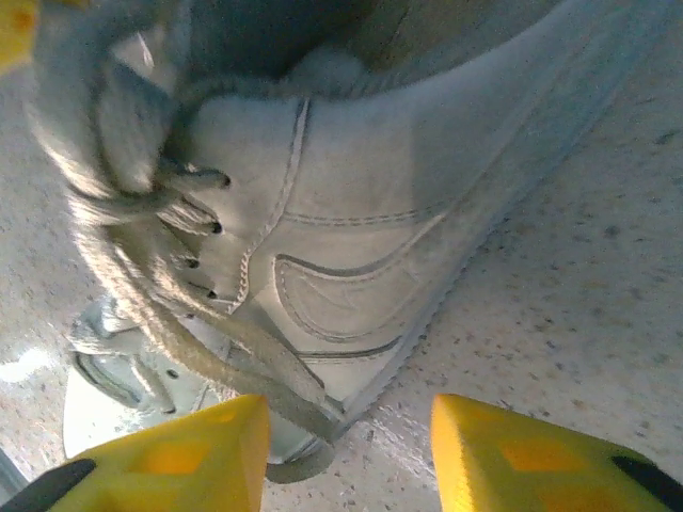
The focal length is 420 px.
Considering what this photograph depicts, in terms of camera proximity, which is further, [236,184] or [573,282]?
[573,282]

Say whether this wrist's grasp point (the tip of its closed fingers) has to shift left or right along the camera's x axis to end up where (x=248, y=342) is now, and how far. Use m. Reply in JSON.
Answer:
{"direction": "left", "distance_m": 0.025}

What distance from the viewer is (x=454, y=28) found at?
0.143 meters

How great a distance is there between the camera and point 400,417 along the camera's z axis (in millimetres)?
164

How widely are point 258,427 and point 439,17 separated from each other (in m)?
0.143

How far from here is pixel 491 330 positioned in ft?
0.489

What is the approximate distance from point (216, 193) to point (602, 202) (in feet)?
0.404

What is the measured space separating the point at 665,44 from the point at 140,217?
0.155 meters

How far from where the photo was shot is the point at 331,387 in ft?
0.413

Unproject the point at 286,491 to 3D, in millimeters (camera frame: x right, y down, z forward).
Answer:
(-25, 104, 187)

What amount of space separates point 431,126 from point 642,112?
0.334ft

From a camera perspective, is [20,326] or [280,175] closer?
[280,175]

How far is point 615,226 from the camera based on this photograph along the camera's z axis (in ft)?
0.436

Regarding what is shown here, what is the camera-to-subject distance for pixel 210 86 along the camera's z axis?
6.8 cm

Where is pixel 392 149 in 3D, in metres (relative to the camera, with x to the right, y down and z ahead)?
(0.008, -0.018, 0.070)

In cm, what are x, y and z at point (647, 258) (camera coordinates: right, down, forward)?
(9.6, -0.1, 13.0)

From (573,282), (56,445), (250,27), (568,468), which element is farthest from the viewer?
(56,445)

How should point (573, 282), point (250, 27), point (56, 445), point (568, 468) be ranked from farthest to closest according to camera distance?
point (56, 445) → point (573, 282) → point (250, 27) → point (568, 468)

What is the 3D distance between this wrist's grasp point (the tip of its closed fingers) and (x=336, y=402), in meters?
0.041

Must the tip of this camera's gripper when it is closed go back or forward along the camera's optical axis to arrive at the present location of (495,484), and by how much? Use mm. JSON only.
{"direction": "back", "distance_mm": 36}

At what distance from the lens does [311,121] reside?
67mm

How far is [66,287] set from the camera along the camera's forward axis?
9.47 inches

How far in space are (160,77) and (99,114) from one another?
0.017 metres

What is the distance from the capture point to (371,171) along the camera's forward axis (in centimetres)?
7.2

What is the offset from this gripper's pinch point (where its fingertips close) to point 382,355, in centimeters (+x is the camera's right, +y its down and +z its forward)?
(1.0, -0.7, 2.7)

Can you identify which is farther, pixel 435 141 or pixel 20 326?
pixel 20 326
